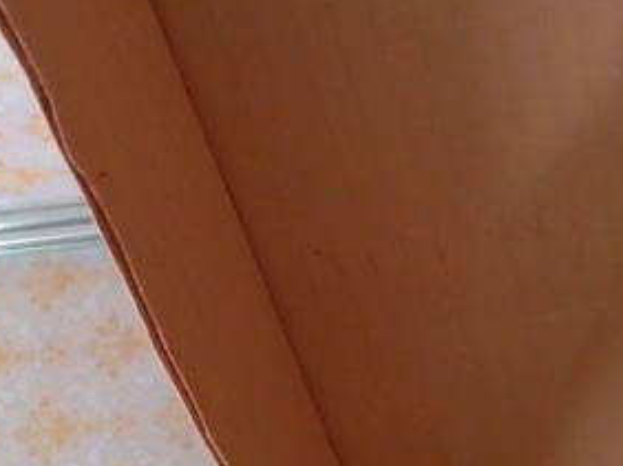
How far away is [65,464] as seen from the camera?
735mm

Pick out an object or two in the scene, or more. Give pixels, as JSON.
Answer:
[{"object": "paper box", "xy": [577, 144]}]

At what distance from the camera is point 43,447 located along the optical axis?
743mm

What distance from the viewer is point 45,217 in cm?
80.4

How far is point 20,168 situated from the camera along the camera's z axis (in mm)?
744

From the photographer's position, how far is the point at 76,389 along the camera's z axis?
0.76m

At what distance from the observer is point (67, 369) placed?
2.526ft

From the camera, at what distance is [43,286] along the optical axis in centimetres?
80.4
